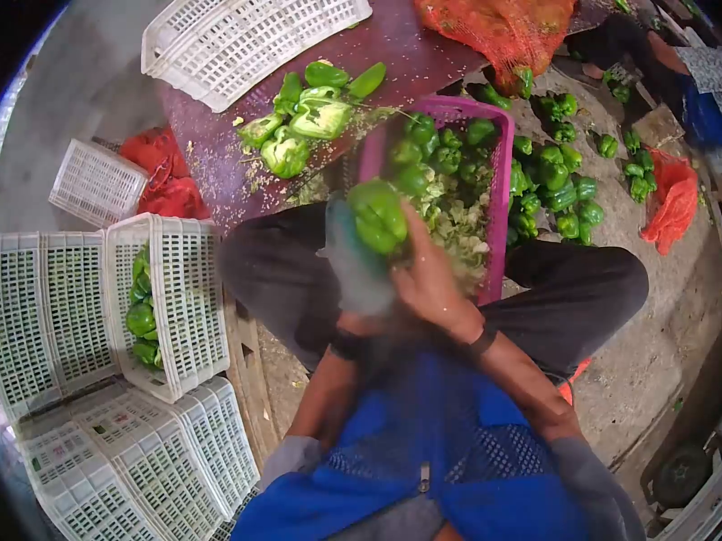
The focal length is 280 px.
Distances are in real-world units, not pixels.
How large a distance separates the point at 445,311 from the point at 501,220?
0.344 metres

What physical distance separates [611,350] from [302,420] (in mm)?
1159

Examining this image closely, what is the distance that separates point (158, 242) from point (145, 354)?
1.458 feet

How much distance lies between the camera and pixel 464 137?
2.239 feet

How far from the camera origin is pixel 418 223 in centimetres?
34.5

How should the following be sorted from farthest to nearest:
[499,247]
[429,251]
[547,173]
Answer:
[547,173] → [499,247] → [429,251]

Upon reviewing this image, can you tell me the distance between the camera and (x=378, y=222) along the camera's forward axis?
0.328m

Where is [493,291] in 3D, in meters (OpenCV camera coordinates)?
(0.303, 0.046, 0.585)

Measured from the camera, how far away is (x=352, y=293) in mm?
352

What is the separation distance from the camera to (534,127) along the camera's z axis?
0.779 m

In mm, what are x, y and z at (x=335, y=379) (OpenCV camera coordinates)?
(-36, 144, 349)

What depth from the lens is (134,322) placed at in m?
0.653

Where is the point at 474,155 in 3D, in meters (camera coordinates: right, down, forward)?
(0.312, -0.331, 0.692)

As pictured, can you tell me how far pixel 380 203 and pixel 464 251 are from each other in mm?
429

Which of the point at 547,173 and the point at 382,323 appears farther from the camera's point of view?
the point at 547,173

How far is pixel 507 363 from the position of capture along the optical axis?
1.064 ft

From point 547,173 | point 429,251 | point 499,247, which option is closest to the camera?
point 429,251

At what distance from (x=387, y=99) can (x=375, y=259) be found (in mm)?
389

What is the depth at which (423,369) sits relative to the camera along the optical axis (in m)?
0.364

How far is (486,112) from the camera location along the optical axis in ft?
1.863

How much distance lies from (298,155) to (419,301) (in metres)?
0.369

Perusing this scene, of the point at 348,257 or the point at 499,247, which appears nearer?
the point at 348,257
